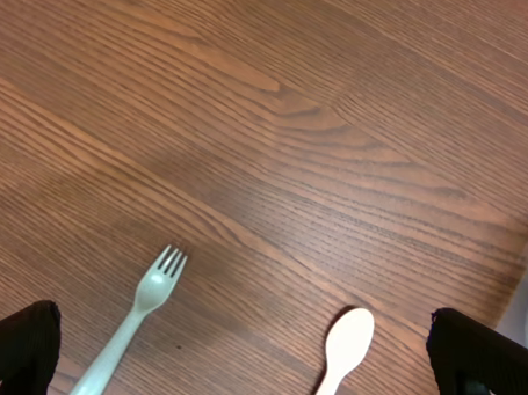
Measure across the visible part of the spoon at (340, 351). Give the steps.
Actual span ~ 3.2 cm
Edge pixels: (326, 347), (362, 359)
Apparent span = sqrt((362 - 326)**2 + (359 - 347)**2) = 38 px
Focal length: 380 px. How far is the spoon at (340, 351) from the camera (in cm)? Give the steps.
Distance = focal length * actual span / apparent span = 380 * 3.2 / 38 = 32.0 cm
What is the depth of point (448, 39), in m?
0.340
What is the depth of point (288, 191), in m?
0.319
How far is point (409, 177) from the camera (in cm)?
32.4
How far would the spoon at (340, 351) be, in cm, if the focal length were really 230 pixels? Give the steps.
Distance = focal length * actual span / apparent span = 230 * 3.2 / 38 = 19.4 cm
